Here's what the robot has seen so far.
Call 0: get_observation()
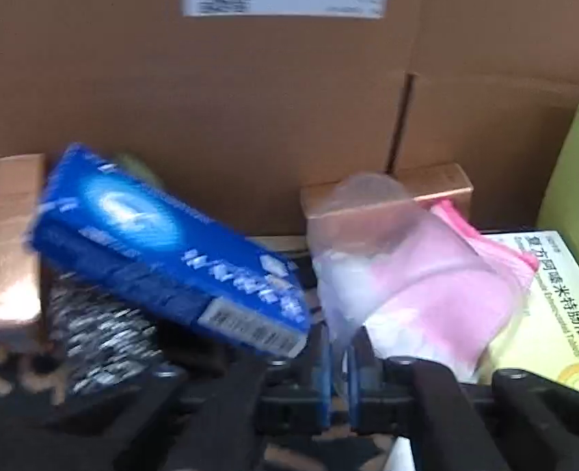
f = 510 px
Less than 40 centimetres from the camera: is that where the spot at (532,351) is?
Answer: Yes.
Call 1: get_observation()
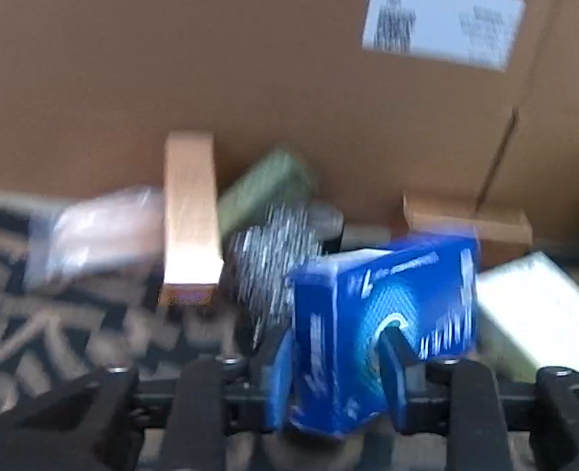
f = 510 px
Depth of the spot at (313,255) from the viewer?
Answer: Somewhere near 22.9 centimetres.
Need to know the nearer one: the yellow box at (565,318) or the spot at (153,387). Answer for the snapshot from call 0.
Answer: The spot at (153,387) is nearer.
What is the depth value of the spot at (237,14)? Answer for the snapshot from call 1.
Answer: Its depth is about 22.6 centimetres.
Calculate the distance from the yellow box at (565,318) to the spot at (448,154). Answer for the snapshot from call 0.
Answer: About 10.5 centimetres.
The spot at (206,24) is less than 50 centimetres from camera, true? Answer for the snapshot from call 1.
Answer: Yes.
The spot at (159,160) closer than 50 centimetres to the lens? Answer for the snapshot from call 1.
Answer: Yes.
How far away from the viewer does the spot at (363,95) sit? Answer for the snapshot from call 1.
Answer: 25.7 centimetres from the camera.
